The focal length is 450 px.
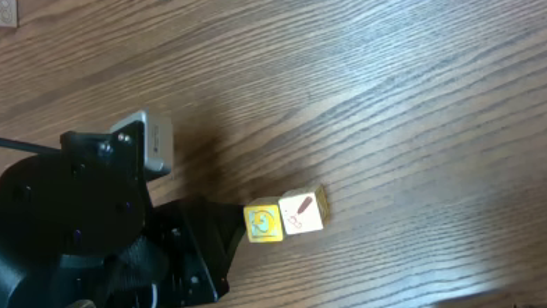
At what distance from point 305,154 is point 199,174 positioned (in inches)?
3.94

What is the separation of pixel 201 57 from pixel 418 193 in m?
0.21

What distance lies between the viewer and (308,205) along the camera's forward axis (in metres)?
0.35

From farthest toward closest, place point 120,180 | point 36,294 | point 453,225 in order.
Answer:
point 453,225
point 120,180
point 36,294

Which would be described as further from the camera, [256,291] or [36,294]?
[256,291]

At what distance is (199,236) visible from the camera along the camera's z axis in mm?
281

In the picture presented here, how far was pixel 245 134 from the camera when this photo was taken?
1.274ft

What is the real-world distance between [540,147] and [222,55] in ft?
0.85

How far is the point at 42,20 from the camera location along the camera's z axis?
1.434 ft

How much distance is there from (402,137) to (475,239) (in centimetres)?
9.7

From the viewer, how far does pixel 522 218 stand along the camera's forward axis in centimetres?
32.6

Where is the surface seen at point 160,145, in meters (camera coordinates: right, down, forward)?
(-0.075, -0.006, 0.308)

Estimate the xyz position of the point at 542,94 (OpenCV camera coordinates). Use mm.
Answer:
(192, -43, 310)

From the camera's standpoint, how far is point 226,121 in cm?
39.2

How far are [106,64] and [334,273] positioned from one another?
277 mm

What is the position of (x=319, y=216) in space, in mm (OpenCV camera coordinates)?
(36, 48, 347)

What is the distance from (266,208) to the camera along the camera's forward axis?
1.180 ft

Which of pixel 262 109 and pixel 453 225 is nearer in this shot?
pixel 453 225

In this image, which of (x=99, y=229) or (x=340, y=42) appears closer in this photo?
(x=99, y=229)

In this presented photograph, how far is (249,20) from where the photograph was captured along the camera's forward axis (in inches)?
14.65

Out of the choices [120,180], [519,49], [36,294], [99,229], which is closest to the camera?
[36,294]

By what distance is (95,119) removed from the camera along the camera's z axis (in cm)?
43.5

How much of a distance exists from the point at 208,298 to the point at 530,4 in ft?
0.96
